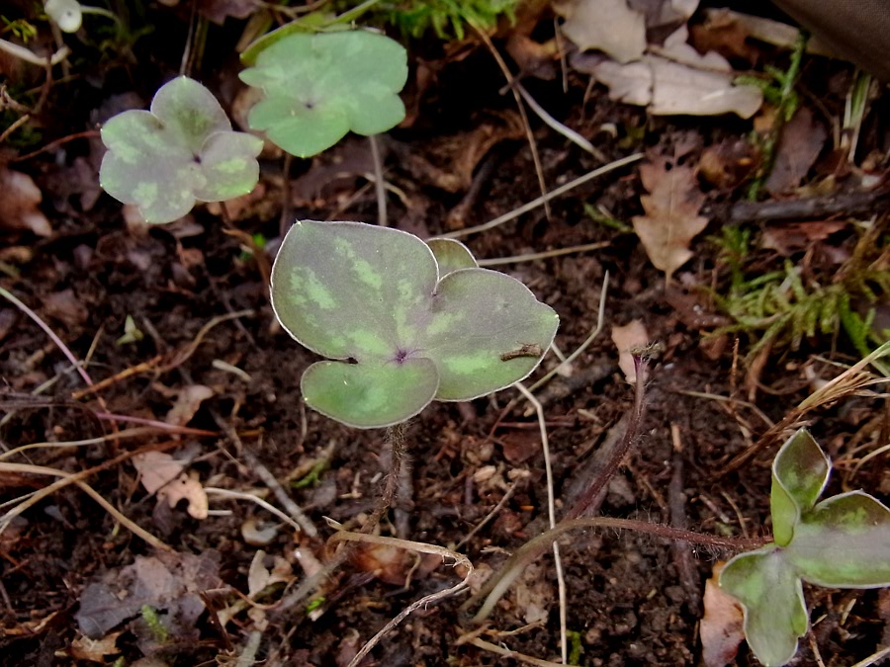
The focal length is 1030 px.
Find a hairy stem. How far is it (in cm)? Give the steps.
Location: (588, 523)
Opposite edges: (461, 606), (766, 538)
Apparent span = √((766 − 461)² + (606 − 538)²) = 312 px
Actual span ≈ 5.2 cm
Depth = focal length × actual span / apparent span = 1030 × 5.2 / 312 = 17.2 cm
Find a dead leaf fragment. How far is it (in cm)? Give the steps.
Location: (676, 82)
Opposite edges: (574, 66), (761, 94)
Apparent span = √((761 − 574)² + (94 − 66)²) = 189 px
Actual span ≈ 4.2 cm
Depth = focal length × actual span / apparent span = 1030 × 4.2 / 189 = 22.9 cm
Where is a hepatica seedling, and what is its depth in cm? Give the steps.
Location: (400, 320)
Opposite edges: (272, 292), (543, 352)
Apparent span = √((543 − 272)² + (352 − 292)²) = 278 px
Actual span ≈ 4.5 cm
Depth = focal length × actual span / apparent span = 1030 × 4.5 / 278 = 16.7 cm
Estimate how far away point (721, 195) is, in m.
0.223
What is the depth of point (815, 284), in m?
0.211
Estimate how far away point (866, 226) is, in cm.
21.0
